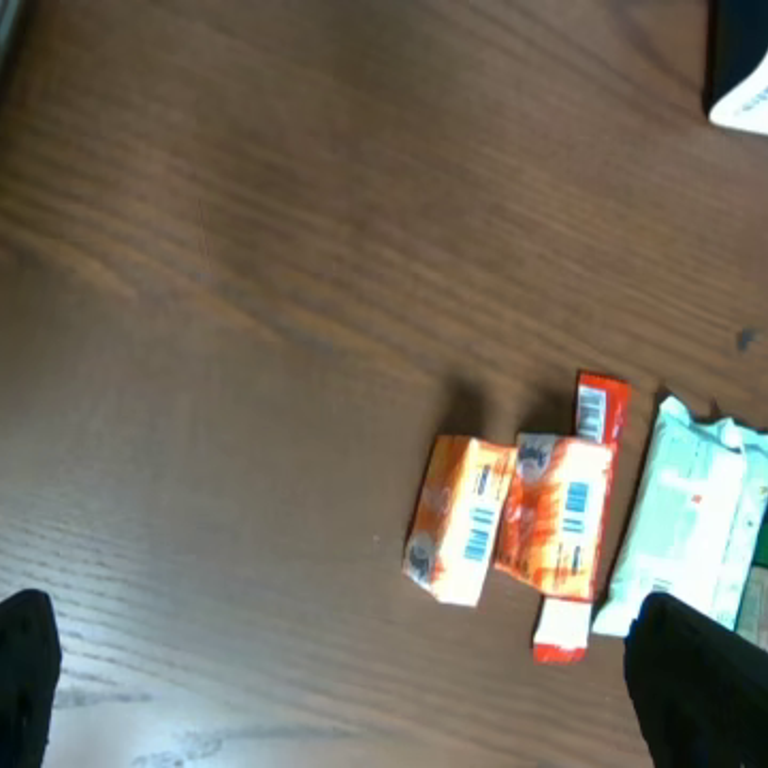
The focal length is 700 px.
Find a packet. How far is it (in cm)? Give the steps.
Location: (468, 478)
Opposite edges: (436, 598), (478, 439)
Apparent span = √((478 - 436)² + (598 - 439)²) = 164 px
Actual span ≈ 7.4 cm
Distance = focal length · actual span / apparent span = 700 · 7.4 / 164 = 31.6 cm
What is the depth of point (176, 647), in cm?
33.5
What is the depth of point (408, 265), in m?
0.36
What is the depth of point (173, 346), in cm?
33.8
